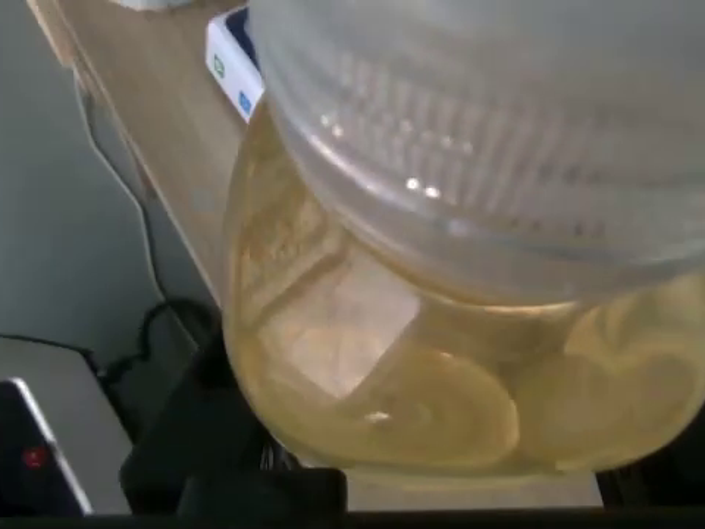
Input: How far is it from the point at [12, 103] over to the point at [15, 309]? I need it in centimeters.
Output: ~57.6 cm
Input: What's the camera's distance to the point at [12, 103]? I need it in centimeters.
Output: ~125.1 cm
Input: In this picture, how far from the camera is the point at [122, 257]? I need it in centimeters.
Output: ~113.4 cm
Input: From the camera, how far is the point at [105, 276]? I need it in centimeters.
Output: ~110.4 cm
